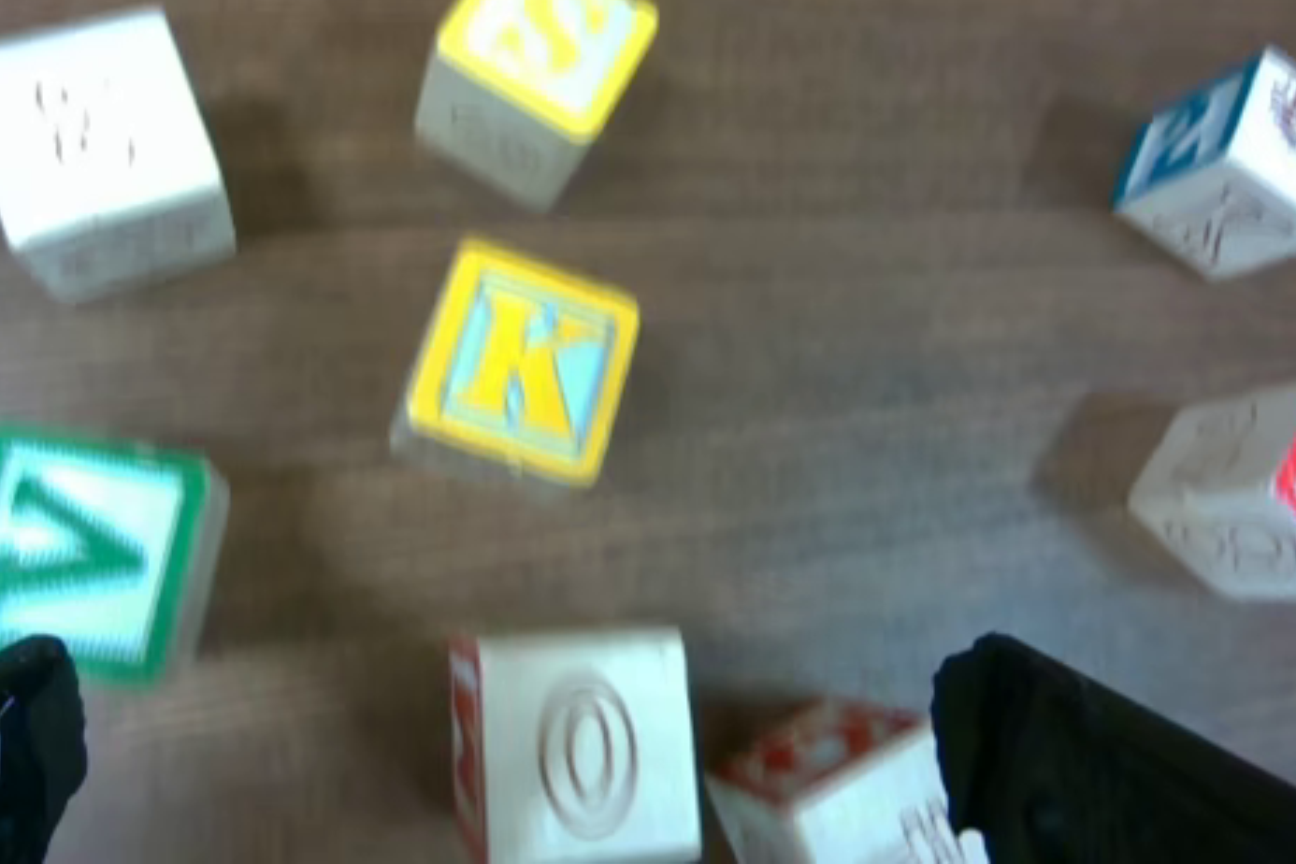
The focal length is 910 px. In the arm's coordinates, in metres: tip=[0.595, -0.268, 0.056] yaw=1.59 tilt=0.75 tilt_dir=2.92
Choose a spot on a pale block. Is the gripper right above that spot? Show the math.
Pale block: at (1274, 489)
Going straight down, the gripper lands at: (462, 663)
Error right in the picture ≈ 0.148 m
Error up in the picture ≈ 0.029 m
Picture right, in the arm's axes = (cos(yaw), sin(yaw)) = (cos(1.59), sin(1.59)) = (-0.019, 1.000)
Picture up, in the arm's axes = (-sin(yaw), cos(yaw)) = (-1.000, -0.019)
Move = error right * picture right + error up * picture up = 0.148 * (-0.019, 1.000) + 0.029 * (-1.000, -0.019) = (-0.032, 0.147) m
New position = tip + move = (0.595, -0.268) + (-0.032, 0.147) = (0.563, -0.121) m
Length of the move = sqrt((-0.032)^2 + 0.147^2) = 0.150 m
Lined up (within 0.02 m)? 0.150 >= 0.02, so no
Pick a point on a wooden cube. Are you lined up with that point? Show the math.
Wooden cube: at (545, 35)
Going straight down, the gripper lands at: (462, 663)
Error right in the picture ≈ 0.010 m
Error up in the picture ≈ 0.100 m
Picture right, in the arm's axes = (cos(yaw), sin(yaw)) = (cos(1.59), sin(1.59)) = (-0.019, 1.000)
Picture up, in the arm's axes = (-sin(yaw), cos(yaw)) = (-1.000, -0.019)
Move = error right * picture right + error up * picture up = 0.010 * (-0.019, 1.000) + 0.100 * (-1.000, -0.019) = (-0.100, 0.008) m
New position = tip + move = (0.595, -0.268) + (-0.100, 0.008) = (0.495, -0.260) m
Length of the move = sqrt((-0.100)^2 + 0.008^2) = 0.100 m
Lined up (within 0.02 m)? 0.100 >= 0.02, so no
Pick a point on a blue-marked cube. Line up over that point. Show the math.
Blue-marked cube: at (1244, 175)
Going straight down, the gripper lands at: (462, 663)
Error right in the picture ≈ 0.156 m
Error up in the picture ≈ 0.093 m
Picture right, in the arm's axes = (cos(yaw), sin(yaw)) = (cos(1.59), sin(1.59)) = (-0.019, 1.000)
Picture up, in the arm's axes = (-sin(yaw), cos(yaw)) = (-1.000, -0.019)
Move = error right * picture right + error up * picture up = 0.156 * (-0.019, 1.000) + 0.093 * (-1.000, -0.019) = (-0.096, 0.154) m
New position = tip + move = (0.595, -0.268) + (-0.096, 0.154) = (0.499, -0.114) m
Length of the move = sqrt((-0.096)^2 + 0.154^2) = 0.181 m
Lined up already (within 0.02 m)? 0.181 >= 0.02, so no
